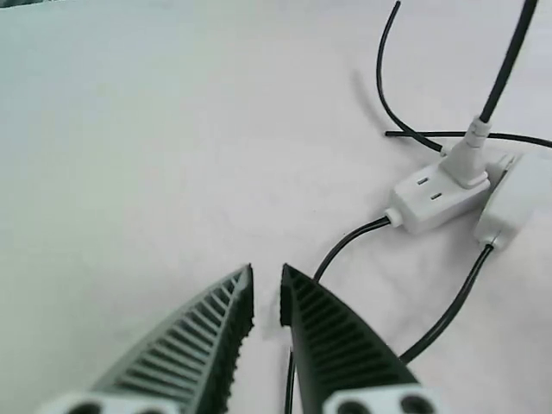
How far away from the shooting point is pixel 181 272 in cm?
22.9

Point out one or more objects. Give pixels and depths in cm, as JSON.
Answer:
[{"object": "white plug", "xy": [467, 160], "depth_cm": 19.9}]

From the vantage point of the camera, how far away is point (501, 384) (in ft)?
0.568

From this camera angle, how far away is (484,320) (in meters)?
0.188

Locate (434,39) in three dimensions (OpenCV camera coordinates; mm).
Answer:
(116, -125, 290)

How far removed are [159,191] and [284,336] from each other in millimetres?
130

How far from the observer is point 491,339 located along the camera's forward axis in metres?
0.183

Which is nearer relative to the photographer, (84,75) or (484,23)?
(484,23)

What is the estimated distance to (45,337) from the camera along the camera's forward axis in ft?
0.735

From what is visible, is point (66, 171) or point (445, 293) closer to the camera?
point (445, 293)

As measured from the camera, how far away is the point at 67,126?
1.036 feet

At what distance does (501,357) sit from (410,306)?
4.4cm

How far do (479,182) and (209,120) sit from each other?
0.608 ft

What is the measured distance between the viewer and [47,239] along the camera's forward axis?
261 mm

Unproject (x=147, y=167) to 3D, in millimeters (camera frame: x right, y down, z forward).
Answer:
(-92, -29, 277)

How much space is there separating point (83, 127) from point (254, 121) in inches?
5.60

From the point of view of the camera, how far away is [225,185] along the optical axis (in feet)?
0.841

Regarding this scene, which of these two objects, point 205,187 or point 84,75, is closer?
point 205,187
